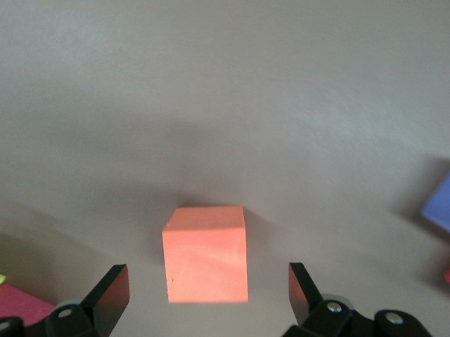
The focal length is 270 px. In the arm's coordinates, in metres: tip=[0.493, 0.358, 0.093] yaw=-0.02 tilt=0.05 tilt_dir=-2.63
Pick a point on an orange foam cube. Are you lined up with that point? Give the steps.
Orange foam cube: at (206, 253)
Spot straight below the gripper: (213, 242)
Gap right in the picture ≈ -0.006 m
Gap up in the picture ≈ -0.009 m
Picture right, in the arm's axes = (cos(yaw), sin(yaw)) = (cos(-0.02), sin(-0.02)) = (1.000, -0.020)
Picture up, in the arm's axes = (-sin(yaw), cos(yaw)) = (0.020, 1.000)
Move = gap right · picture right + gap up · picture up = -0.006 · (1.000, -0.020) + (-0.009) · (0.020, 1.000) = (-0.006, -0.009) m
Goal = tip + move = (0.493, 0.358) + (-0.006, -0.009) = (0.487, 0.349) m
Length of the move = √((-0.006)² + (-0.009)²) = 0.011 m
Lined up (within 0.02 m)? 0.011 < 0.02, so yes
